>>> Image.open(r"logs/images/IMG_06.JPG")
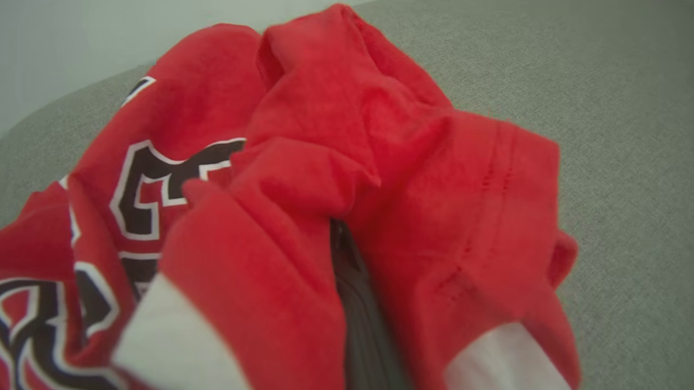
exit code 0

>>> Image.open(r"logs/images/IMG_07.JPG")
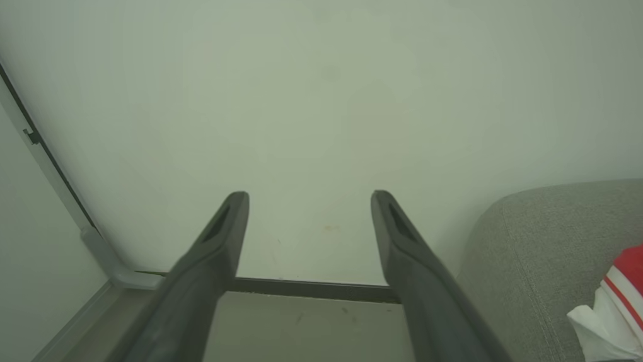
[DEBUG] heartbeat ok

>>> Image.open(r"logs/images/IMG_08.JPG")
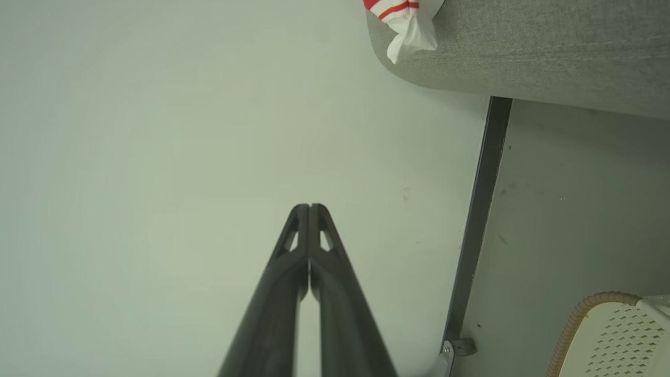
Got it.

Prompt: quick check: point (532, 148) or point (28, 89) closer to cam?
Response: point (28, 89)

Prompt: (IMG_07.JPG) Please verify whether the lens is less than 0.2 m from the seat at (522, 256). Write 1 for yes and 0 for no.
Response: 0

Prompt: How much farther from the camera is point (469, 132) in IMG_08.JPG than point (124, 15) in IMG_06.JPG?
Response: 0.337 m

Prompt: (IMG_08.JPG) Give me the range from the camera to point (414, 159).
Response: 0.600 m

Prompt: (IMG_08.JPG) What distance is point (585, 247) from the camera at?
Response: 0.504 m

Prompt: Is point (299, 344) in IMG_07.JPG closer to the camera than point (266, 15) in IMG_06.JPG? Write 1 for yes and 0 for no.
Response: 0

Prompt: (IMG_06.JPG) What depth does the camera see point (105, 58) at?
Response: 0.193 m

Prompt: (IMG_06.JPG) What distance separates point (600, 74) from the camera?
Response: 0.233 m

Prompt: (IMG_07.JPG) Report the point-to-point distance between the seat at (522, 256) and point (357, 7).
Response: 0.363 m

